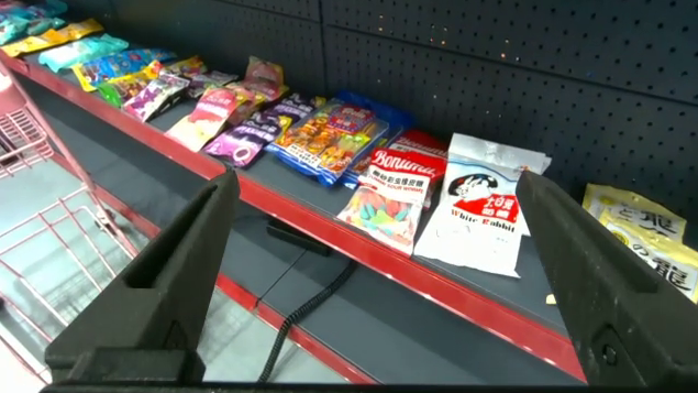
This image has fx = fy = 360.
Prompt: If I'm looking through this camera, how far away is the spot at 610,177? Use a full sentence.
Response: The camera sees the spot at 610,177 at a depth of 58.9 centimeters.

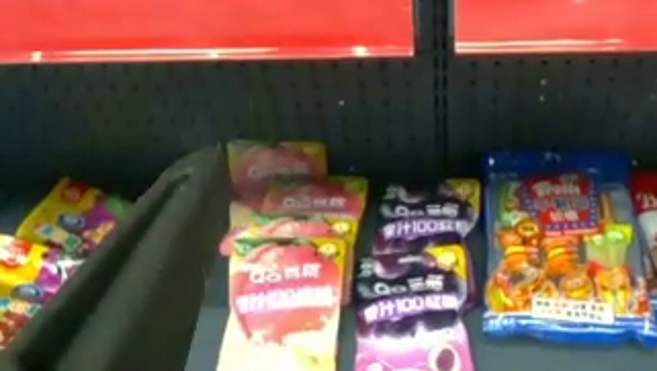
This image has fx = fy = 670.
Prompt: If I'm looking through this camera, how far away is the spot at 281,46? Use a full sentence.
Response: The camera sees the spot at 281,46 at a depth of 31.9 centimeters.

